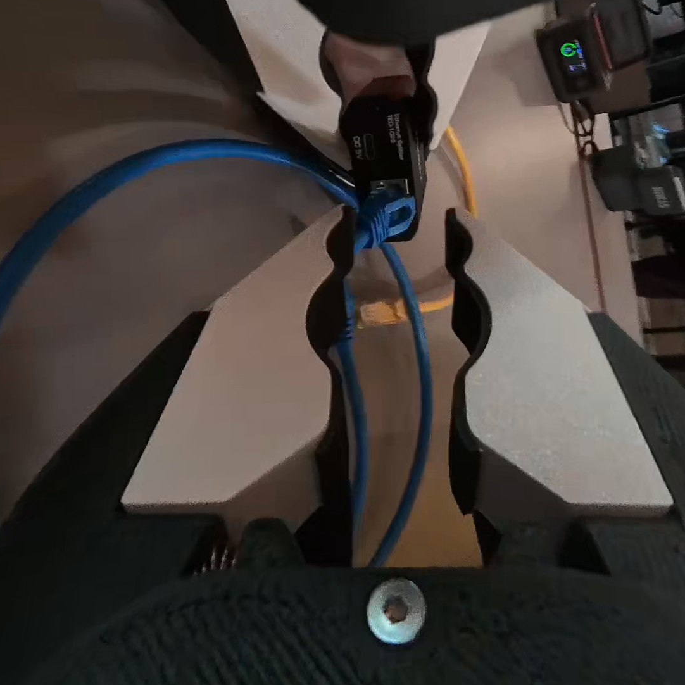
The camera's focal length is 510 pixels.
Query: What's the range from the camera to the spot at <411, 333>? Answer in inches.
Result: 10.4
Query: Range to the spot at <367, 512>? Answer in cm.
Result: 23.5
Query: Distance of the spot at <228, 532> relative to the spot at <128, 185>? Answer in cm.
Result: 12.5
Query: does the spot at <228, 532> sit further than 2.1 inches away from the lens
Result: yes
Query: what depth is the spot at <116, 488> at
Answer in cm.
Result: 7.4
